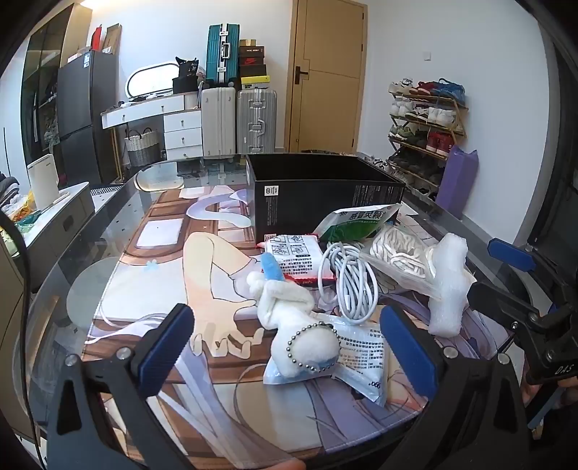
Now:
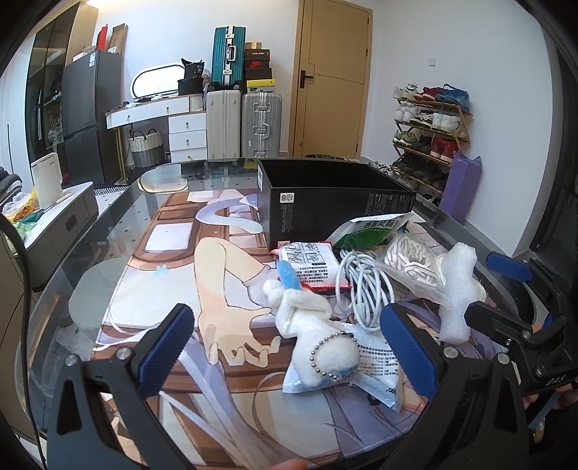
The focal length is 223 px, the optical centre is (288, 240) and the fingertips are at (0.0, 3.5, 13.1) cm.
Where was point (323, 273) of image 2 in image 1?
[307, 265]
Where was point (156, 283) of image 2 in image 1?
[145, 277]
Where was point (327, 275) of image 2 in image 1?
[311, 267]
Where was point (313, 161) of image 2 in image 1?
[300, 154]
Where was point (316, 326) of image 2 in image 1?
[296, 317]
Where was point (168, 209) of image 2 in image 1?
[159, 206]
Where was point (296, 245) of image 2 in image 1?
[281, 237]
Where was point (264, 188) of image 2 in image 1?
[251, 182]
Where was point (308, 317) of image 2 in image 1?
[289, 308]
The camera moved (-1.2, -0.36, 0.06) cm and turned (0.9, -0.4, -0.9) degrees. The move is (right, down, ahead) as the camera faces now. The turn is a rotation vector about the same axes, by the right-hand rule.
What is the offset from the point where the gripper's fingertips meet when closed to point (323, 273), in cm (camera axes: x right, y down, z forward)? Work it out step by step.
Same point in image 1: (307, 265)
Lens distortion: small
With the camera's turn undone = (307, 265) rotated by (-0.9, 0.4, 0.9) degrees = (308, 269)
Shift in x = 308 - 323 = -15 px
Pixels from centre = 308 - 288 = 20 px
Depth = (focal length · move right - pixels from centre · move ahead) / shift = (223 · (-1.2) - 20 · 0.06) / (-15) = (-267.6 - 1.2) / (-15) = -268.8 / (-15) = 17.9 cm
Right of the camera = (x - centre x) · depth / focal length = (323 - 288) · 17.9 / 223 = 2.8 cm
Down from the camera = (y - centre y) · depth / focal length = (273 - 240) · 17.9 / 223 = 2.6 cm
Offset = (right, down, depth) - fingertips = (2.8, 2.6, 17.9) - (0.0, 3.5, 13.1) = (2.8, -0.9, 4.8) cm
Between the fingers? no
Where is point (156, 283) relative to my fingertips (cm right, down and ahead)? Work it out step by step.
Same point in image 1: (145, 277)
Lens distortion: too large to triangulate
Depth by eye ≈ 18.2 cm
Right of the camera ≈ -12.5 cm
Down from the camera ≈ 4.1 cm
Offset = (right, down, depth) - fingertips = (-12.5, 4.1, 18.2) - (0.0, 3.5, 13.1) = (-12.5, 0.6, 5.1) cm
Between the fingers? no
